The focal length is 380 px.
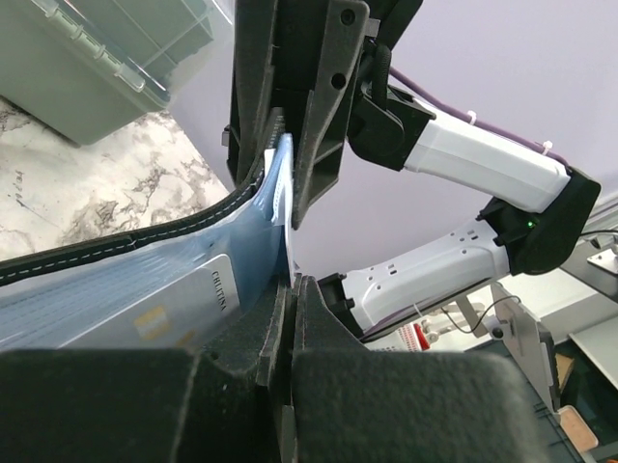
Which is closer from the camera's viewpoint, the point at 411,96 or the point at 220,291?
the point at 220,291

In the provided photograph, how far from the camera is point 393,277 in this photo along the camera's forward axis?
46.3 centimetres

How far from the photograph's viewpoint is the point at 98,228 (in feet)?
1.225

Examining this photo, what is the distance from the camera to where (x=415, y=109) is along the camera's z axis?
314 mm

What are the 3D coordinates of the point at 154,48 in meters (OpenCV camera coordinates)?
(-0.144, -0.171, 0.342)

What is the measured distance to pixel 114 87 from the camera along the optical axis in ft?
1.131

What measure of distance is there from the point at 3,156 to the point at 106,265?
304 mm

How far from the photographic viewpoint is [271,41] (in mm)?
198

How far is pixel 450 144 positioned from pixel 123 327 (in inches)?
12.46

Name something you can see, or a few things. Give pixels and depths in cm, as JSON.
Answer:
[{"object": "blue-grey pockets", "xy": [106, 289], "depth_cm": 10.0}, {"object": "thin pale card", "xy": [281, 187], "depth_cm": 13.2}, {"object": "silvery credit card", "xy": [182, 309], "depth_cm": 11.1}]

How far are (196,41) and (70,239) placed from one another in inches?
8.42

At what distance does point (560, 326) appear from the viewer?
261.0cm

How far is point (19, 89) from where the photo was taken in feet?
1.104

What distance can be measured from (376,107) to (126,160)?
0.334 m

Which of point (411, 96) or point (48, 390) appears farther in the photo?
point (411, 96)

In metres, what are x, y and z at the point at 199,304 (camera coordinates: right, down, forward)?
(-0.034, 0.021, 0.114)

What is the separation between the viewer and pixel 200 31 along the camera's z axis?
0.342m

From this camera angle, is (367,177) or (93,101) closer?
(93,101)
